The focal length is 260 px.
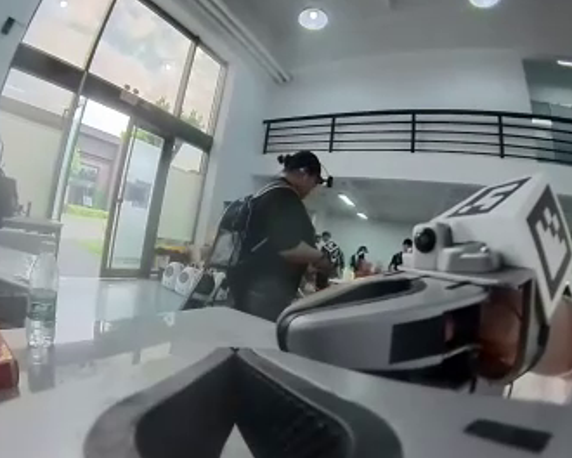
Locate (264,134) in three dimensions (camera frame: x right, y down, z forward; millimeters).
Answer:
(-442, -2128, 5683)

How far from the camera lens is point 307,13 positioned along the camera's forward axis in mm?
3839

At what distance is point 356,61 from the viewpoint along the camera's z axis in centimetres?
501.2

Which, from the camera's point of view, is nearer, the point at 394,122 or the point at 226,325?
the point at 226,325

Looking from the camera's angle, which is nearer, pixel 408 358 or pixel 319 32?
pixel 408 358

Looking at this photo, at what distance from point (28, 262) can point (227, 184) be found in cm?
374.0

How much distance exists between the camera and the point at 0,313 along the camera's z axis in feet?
3.523

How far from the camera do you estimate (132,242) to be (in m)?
3.493

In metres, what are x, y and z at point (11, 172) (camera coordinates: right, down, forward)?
(-3.044, -0.631, 1.917)

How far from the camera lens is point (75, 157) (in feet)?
8.542

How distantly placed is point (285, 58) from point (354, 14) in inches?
70.89

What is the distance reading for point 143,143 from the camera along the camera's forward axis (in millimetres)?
3468

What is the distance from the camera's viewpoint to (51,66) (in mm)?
2057

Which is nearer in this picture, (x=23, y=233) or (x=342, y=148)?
(x=23, y=233)

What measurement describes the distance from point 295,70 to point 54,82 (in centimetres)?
497.2

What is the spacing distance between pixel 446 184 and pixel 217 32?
4.893 m

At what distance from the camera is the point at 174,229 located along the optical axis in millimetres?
4178

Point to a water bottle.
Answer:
(40, 300)
